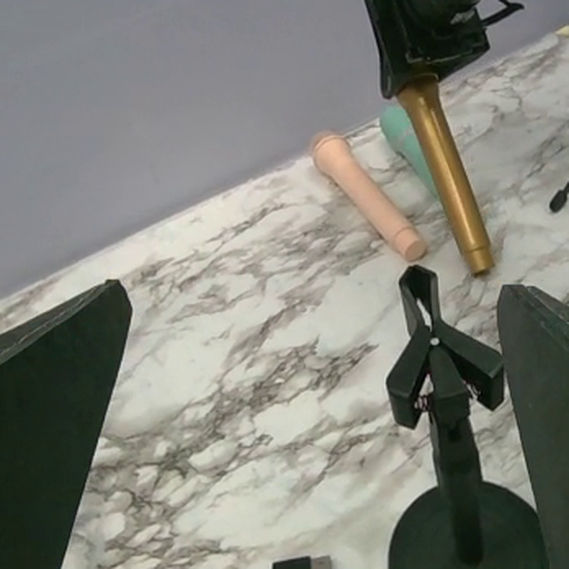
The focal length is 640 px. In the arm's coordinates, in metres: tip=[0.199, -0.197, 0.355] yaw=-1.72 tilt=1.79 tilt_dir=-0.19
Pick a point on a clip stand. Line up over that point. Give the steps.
Clip stand: at (468, 540)
Spot straight below the gripper: below the image
Gap right in the image ≈ 0.029 m
Gap up in the image ≈ 0.081 m
Image right, in the arm's axes = (cos(yaw), sin(yaw)) = (cos(-1.72), sin(-1.72)) = (-0.149, -0.989)
Image up, in the arm's axes = (-sin(yaw), cos(yaw)) = (0.989, -0.149)
Move = gap right × image right + gap up × image up = 0.029 × (-0.149, -0.989) + 0.081 × (0.989, -0.149) = (0.076, -0.041) m
Goal = tip + move = (0.199, -0.197) + (0.076, -0.041) = (0.275, -0.238) m
Distance to move = √(0.076² + (-0.041)²) = 0.086 m
Lined up already (within 0.02 m)? 0.086 ≥ 0.02, so no
